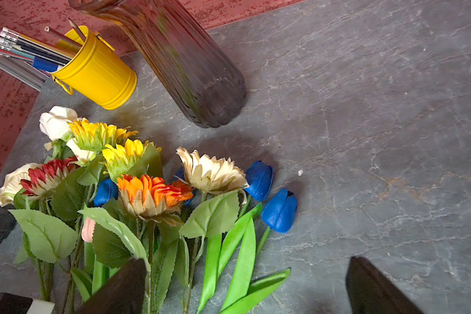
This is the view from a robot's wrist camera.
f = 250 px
1. How far to the left or right of where the gripper is pointing is the tulip stem at (267, 230)?
Right by 2.6 centimeters
2. Given the gripper's current pointing direction, how far ahead of the fingertips is the tulip stem at (267, 230)?
About 13.8 centimeters
